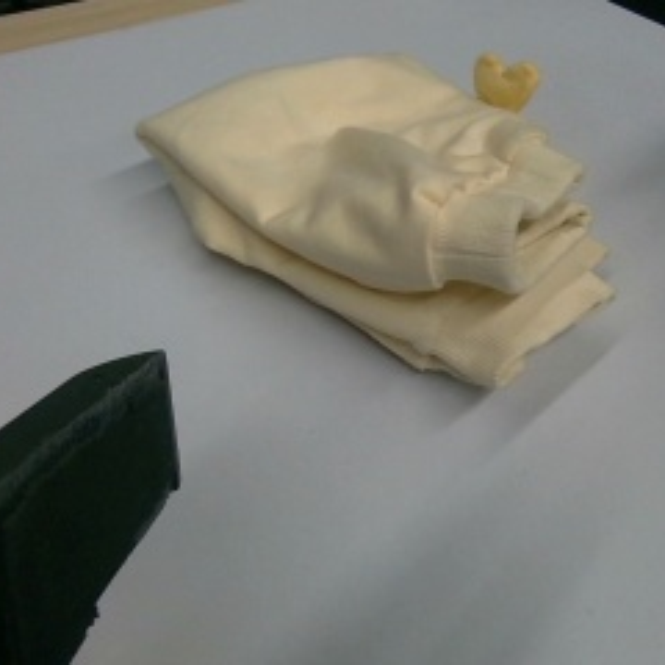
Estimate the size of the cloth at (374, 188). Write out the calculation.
Actual size ~ 20.3 cm
Edge pixels: (207, 92), (586, 311)
Apparent size = sqrt((586 - 207)**2 + (311 - 92)**2) = 438 px
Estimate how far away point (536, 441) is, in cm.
23.4
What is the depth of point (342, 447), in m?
0.220
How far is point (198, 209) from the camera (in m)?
0.261
